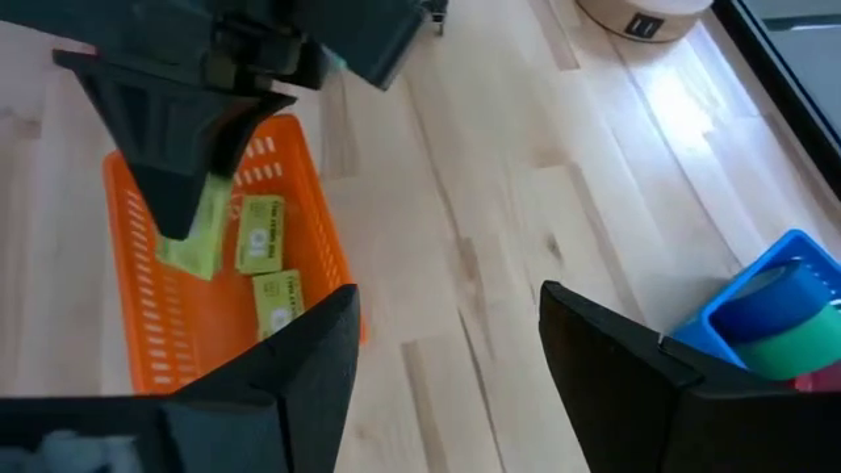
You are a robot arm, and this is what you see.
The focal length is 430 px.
One statement says the orange bin at pixel (188, 314) is right of the image centre; another says it is left. Which should be accepted, the second or the first?
the second
If we cropped this photo down to only its right half, would the part of the orange bin at pixel (188, 314) still be in it?
no
